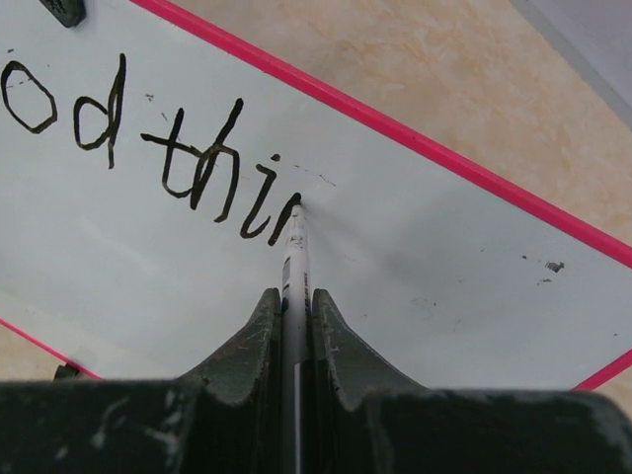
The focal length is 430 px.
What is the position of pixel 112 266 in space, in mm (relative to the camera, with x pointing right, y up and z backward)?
(-123, -18, -256)

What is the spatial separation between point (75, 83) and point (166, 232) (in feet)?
0.266

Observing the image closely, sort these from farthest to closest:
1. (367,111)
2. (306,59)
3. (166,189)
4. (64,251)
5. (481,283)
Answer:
(306,59) → (64,251) → (166,189) → (481,283) → (367,111)

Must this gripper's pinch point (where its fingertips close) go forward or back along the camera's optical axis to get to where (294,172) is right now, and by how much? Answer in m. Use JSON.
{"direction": "forward", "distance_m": 0.032}

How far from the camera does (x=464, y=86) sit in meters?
0.436

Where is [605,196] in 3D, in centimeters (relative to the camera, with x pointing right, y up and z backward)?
(29.4, 4.2, -43.0)

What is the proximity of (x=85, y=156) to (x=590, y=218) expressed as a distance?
0.445 m

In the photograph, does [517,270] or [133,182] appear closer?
[517,270]

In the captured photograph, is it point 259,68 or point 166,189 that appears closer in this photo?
point 259,68

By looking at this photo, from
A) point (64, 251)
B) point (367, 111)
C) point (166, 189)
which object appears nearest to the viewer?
point (367, 111)

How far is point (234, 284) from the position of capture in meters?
0.229

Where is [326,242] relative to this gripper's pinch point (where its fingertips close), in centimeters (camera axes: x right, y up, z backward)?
(0.9, 1.9, -4.6)

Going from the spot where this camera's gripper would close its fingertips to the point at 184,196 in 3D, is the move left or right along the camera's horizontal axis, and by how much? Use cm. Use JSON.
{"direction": "left", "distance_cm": 5.9}

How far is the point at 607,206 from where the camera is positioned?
42.9 centimetres

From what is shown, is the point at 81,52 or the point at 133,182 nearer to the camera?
the point at 81,52

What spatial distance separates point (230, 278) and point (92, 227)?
0.089m

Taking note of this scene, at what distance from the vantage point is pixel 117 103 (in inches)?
7.54

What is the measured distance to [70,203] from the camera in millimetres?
238

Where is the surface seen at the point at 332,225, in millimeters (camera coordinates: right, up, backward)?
(7, 5, -189)

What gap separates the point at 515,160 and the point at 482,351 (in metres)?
0.290

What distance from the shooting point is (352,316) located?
214 millimetres

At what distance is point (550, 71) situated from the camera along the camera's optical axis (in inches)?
17.58

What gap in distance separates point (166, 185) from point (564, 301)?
0.185 m

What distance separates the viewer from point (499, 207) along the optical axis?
0.528 ft

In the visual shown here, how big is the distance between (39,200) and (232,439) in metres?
0.259

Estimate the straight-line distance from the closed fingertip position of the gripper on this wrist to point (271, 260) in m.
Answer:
0.066

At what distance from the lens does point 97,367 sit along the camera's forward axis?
335 mm
